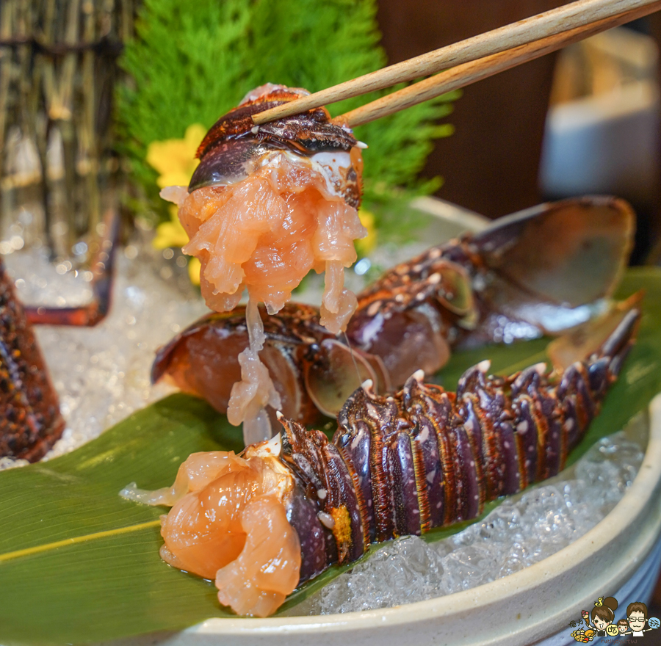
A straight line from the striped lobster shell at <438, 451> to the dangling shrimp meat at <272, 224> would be 10 cm long.
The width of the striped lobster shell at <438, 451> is 5 cm.
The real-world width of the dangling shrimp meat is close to 6 cm.
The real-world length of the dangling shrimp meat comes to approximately 12 cm.
